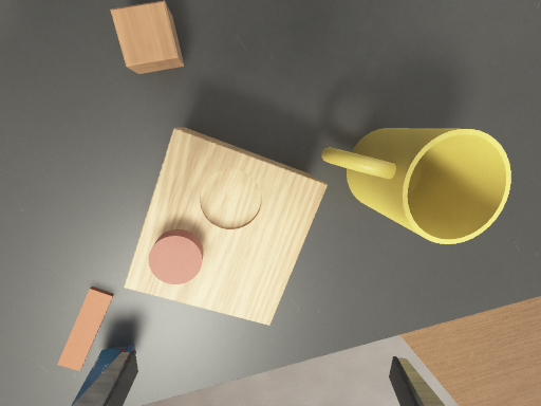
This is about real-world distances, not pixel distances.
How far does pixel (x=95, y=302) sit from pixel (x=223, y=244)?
131 mm
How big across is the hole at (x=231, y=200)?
40 mm
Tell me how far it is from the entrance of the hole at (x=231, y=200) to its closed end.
4 mm
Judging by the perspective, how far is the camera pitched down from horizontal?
75°
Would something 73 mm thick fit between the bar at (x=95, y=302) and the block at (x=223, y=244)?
no
